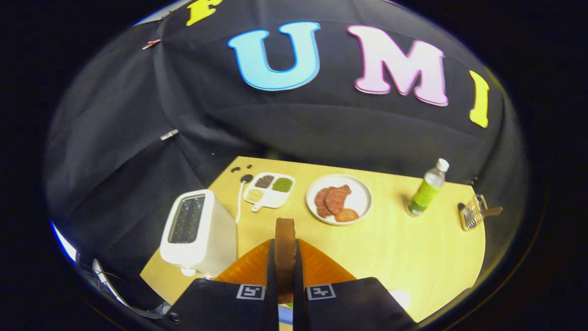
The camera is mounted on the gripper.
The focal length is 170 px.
Tell me the distance from the viewpoint to the green bottle located at (427, 189). Report lengths in millimetres. A rough figure will do.
approximately 317 mm
Tell me the distance from the viewpoint to the wooden table located at (404, 241). Report lengths in millimetres. A rough figure will do.
approximately 326 mm
Tell me the distance from the viewpoint to the round white plate located at (361, 197). Report lengths in millimetres. A rough figure will do.
approximately 478 mm
Tell me the distance from the viewpoint to the white toaster located at (197, 234). Report lengths in millimetres. A rough figure will do.
approximately 247 mm
Tell me the distance from the viewpoint to the white divided tray located at (269, 191). Report lengths in millimetres. A rough figure will do.
approximately 545 mm
Tell me the distance from the viewpoint to the spot at (271, 114). Report lengths in millimetres. A rough figure will do.
approximately 616 mm
Is it the case that the spot at (215, 170) lies farther from the camera than the spot at (172, 225)? (yes/no)
yes
What's the distance between the white toaster located at (197, 234) and the spot at (253, 162) (millimetres)? A rough figure will do.
approximately 523 mm
